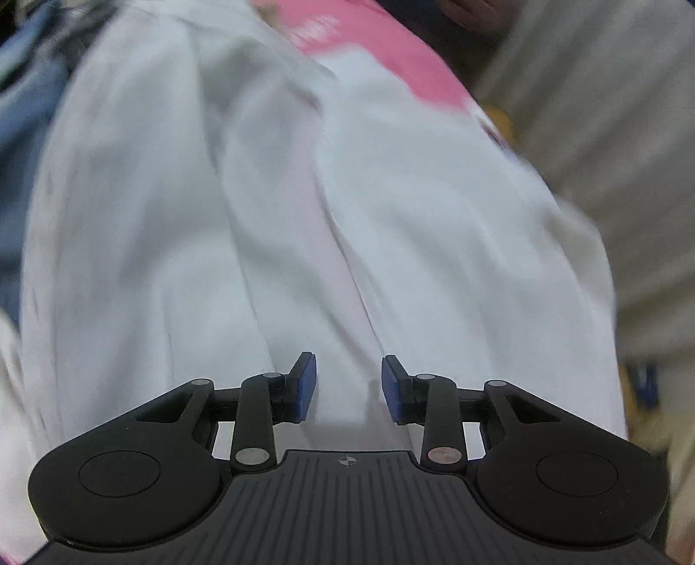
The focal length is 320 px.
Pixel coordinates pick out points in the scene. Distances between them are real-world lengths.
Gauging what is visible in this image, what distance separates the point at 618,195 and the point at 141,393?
1.151 meters

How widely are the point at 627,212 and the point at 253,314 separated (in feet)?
3.534

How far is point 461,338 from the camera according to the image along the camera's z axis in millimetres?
203

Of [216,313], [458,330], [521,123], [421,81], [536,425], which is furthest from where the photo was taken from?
[521,123]

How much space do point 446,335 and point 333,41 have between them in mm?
360

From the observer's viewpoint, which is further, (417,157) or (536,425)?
(417,157)

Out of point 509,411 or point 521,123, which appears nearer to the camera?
point 509,411

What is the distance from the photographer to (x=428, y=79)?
31.7 centimetres

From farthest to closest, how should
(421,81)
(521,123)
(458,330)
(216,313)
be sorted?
1. (521,123)
2. (421,81)
3. (458,330)
4. (216,313)

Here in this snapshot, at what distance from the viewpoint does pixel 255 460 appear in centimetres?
5.8

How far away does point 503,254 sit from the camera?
0.223m

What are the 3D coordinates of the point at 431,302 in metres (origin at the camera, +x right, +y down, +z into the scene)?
(0.051, 0.010, 0.207)

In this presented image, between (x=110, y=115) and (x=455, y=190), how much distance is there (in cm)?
23.6

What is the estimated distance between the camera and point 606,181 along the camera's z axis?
747mm

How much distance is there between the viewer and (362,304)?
193mm

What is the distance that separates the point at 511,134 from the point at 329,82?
1113 mm

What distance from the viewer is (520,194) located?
0.780 ft

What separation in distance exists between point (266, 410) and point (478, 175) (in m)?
0.241

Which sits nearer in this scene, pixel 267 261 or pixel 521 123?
pixel 267 261

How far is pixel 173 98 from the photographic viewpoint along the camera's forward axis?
125mm

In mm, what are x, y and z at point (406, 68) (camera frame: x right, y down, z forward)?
(62, -260, 317)

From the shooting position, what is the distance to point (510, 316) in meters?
0.214

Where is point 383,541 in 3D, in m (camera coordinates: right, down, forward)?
(0.005, 0.040, 0.040)
